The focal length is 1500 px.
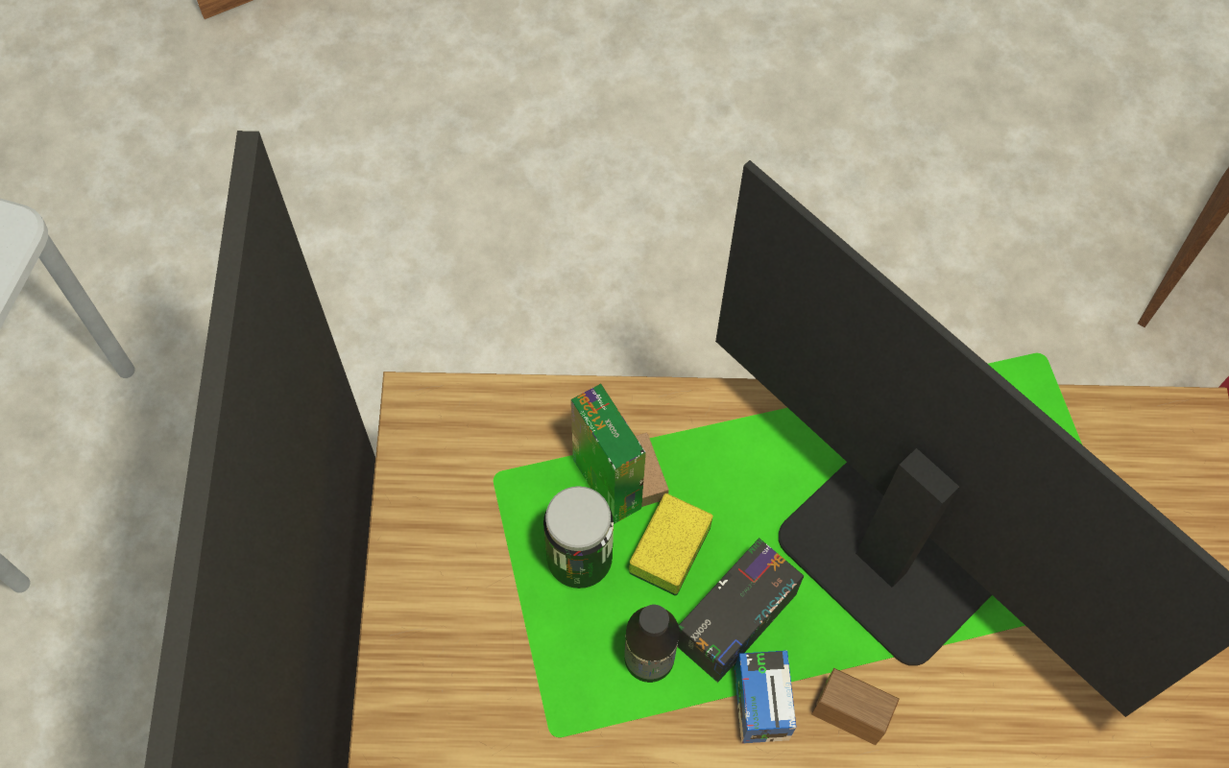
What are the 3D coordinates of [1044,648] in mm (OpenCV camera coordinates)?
(475, 292, 1660)

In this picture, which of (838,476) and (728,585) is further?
(838,476)

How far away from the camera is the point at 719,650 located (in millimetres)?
1579

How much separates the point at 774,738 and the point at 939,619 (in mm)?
231

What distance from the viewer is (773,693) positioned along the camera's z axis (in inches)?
61.65

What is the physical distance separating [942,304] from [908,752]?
1.08 metres

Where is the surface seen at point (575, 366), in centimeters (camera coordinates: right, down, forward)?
(-6.4, -2.9, 246.8)

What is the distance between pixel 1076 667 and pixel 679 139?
4.590 ft

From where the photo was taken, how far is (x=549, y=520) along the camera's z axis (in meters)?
1.57

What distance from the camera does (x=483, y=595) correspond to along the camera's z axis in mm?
1678

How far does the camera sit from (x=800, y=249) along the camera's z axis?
1370 millimetres

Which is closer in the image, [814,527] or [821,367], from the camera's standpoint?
[821,367]

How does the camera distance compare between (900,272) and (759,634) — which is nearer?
(759,634)

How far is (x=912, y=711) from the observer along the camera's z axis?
1628 mm

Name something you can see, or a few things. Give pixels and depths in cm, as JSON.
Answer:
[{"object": "jar", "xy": [579, 537], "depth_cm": 155.9}]

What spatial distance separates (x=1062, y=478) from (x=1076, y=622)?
22.7 cm

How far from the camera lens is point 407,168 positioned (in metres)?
2.63

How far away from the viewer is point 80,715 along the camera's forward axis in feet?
7.28
